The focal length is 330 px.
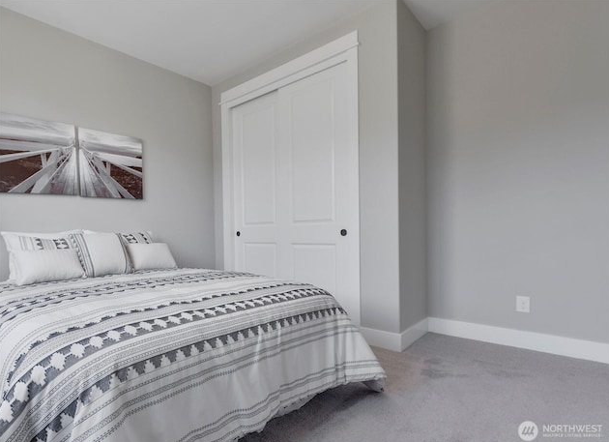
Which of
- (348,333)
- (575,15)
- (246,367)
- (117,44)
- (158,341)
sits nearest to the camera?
(158,341)

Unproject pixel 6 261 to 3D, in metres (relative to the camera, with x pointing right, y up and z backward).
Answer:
(-2.07, -0.28, -2.30)

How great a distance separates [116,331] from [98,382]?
0.54 ft

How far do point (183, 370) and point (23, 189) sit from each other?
2.25m

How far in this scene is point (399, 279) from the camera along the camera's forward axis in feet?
7.49

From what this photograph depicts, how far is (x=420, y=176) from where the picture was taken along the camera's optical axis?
2639 millimetres

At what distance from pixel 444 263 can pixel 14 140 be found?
3297 mm

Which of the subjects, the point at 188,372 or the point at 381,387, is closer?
the point at 188,372

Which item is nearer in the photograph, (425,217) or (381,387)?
(381,387)

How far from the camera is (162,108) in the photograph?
3230mm

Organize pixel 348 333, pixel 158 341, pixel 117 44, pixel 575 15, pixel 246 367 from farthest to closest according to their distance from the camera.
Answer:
pixel 117 44
pixel 575 15
pixel 348 333
pixel 246 367
pixel 158 341

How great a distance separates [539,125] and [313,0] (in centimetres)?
179

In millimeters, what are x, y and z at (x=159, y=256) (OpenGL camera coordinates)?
(-1088, -270, -2494)

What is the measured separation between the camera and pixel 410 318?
2430mm

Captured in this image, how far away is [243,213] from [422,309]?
1945 mm

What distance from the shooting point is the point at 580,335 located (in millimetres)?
2100

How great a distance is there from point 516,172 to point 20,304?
2.88m

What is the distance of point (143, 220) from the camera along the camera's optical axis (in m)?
3.05

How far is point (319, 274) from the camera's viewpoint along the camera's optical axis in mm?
2747

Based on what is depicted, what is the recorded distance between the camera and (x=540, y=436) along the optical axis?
1315mm

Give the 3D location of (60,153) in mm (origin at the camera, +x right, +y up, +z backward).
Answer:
(-1867, 517, -2534)

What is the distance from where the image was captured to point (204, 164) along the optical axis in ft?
11.8

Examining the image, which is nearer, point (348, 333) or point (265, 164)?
point (348, 333)
